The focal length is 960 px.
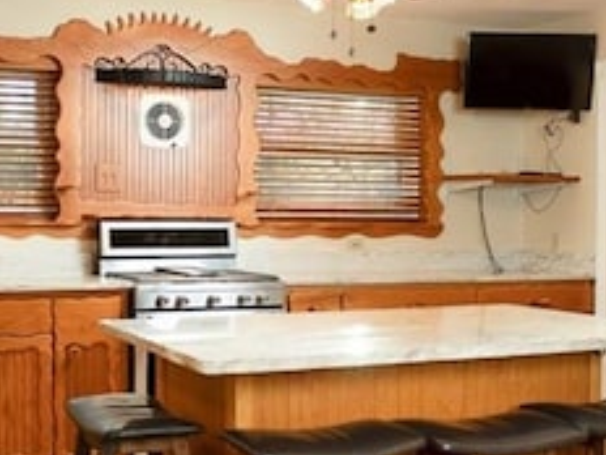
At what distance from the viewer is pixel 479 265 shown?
5.83 metres

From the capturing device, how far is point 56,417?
418cm

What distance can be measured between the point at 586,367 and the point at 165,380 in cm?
129

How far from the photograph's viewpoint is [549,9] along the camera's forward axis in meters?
5.45

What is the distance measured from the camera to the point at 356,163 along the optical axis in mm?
5576

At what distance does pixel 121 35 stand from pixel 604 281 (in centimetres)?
293

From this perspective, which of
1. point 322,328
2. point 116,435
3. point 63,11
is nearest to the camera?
point 116,435

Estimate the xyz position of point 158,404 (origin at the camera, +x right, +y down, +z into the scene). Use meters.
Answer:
(-0.42, 0.51, 2.72)

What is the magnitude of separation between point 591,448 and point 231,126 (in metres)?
2.97

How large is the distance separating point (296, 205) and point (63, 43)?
156 centimetres

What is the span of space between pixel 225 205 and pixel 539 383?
99.5 inches

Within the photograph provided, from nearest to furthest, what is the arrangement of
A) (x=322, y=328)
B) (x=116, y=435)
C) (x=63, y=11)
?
(x=116, y=435), (x=322, y=328), (x=63, y=11)

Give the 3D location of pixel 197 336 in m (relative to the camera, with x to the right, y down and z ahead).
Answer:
(-0.29, 0.30, 2.60)

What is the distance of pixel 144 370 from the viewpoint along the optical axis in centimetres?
432

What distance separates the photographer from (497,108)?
561 centimetres

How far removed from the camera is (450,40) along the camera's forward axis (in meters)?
5.76

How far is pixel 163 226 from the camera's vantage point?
4.90m

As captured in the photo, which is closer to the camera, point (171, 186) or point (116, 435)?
point (116, 435)

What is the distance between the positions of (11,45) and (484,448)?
3.25 metres

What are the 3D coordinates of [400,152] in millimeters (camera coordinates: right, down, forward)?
(558, -432, 5687)

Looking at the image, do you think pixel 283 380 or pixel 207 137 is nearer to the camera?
pixel 283 380

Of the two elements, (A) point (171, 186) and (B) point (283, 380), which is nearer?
(B) point (283, 380)

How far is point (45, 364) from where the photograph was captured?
13.6 ft
